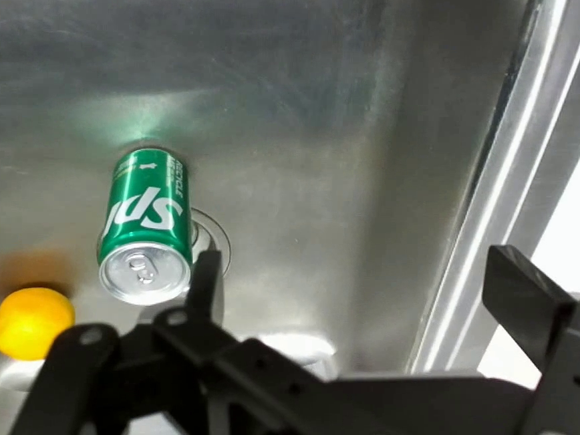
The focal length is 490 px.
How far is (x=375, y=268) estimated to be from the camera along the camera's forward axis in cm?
40.3

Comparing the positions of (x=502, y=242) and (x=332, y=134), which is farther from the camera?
(x=332, y=134)

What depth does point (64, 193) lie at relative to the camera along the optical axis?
1.190ft

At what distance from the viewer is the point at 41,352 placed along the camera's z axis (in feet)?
1.257

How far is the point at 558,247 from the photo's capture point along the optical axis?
0.492 meters

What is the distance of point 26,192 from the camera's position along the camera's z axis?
13.96 inches

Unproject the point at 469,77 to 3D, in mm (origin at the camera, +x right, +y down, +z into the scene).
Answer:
(93, -73, 260)

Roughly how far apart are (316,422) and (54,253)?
0.376 metres

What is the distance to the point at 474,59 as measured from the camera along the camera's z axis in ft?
0.834

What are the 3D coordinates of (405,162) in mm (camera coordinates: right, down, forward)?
(78, -38, 334)

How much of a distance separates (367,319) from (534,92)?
9.95 inches

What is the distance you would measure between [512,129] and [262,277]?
0.267 m

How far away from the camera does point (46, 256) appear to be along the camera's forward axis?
0.394 meters

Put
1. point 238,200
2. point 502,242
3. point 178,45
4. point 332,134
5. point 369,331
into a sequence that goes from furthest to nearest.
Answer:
point 369,331 → point 238,200 → point 332,134 → point 178,45 → point 502,242

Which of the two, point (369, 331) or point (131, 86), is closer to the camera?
point (131, 86)

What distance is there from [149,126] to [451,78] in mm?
202

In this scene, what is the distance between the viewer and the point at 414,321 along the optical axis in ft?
1.150

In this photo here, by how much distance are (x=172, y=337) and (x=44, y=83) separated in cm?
27.1

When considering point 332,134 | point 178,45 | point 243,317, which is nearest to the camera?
point 178,45

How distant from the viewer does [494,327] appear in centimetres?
33.7

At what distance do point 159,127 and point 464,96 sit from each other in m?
0.203

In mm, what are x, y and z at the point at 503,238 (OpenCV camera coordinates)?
(122, 12, 287)

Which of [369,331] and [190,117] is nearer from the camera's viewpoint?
[190,117]
